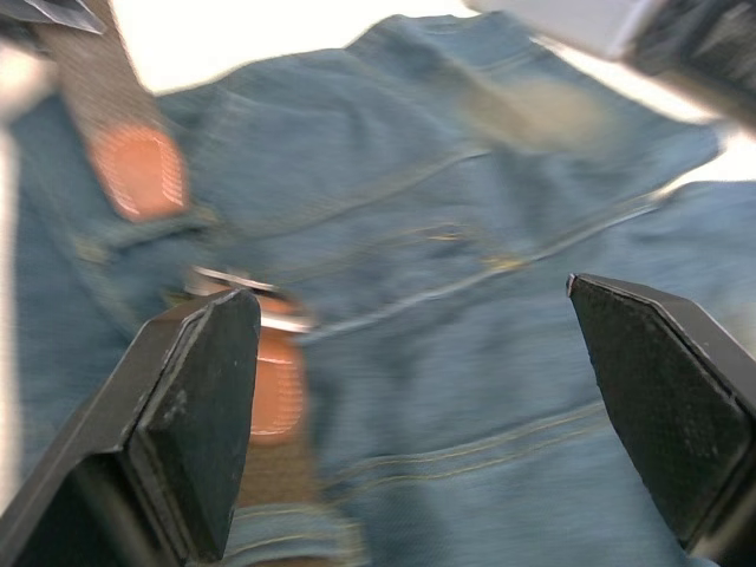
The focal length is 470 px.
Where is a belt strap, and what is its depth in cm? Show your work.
Location: (135, 158)
Endpoints: (80, 131), (153, 97)
Size in the image = √((153 − 80)² + (131 − 97)²) = 81 px
True size ≈ 3.7 cm
Depth = focal length × true size ÷ size in the image = 470 × 3.7 ÷ 81 = 21.5 cm
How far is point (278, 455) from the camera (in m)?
0.135
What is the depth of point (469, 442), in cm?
17.0
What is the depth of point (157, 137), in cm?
21.6
